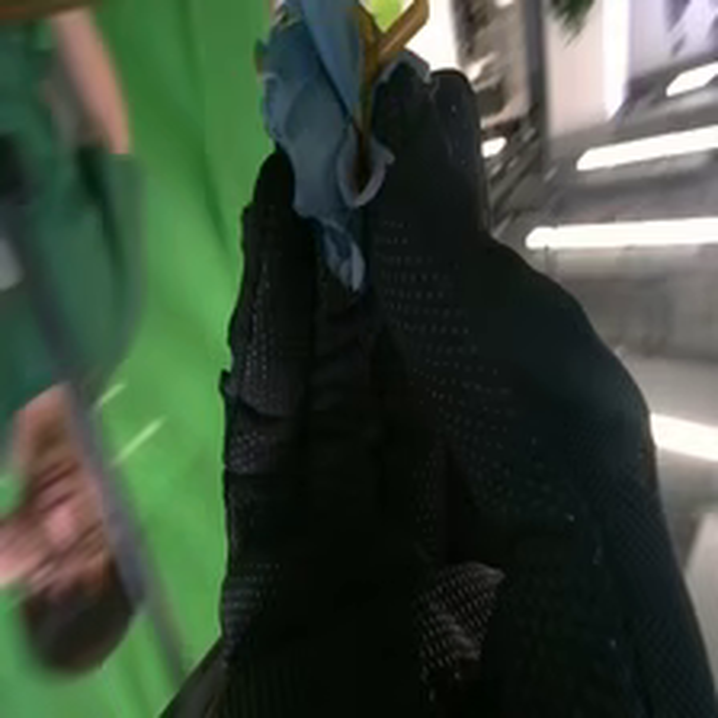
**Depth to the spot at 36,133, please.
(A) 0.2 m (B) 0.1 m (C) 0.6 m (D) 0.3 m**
(C)

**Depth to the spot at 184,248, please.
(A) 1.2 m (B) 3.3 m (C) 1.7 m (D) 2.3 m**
(A)

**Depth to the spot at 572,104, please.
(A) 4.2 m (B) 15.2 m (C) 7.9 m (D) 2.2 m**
(A)

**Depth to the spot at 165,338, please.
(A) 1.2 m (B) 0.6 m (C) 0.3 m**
(A)

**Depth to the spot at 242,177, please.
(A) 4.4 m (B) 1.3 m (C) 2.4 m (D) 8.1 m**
(B)

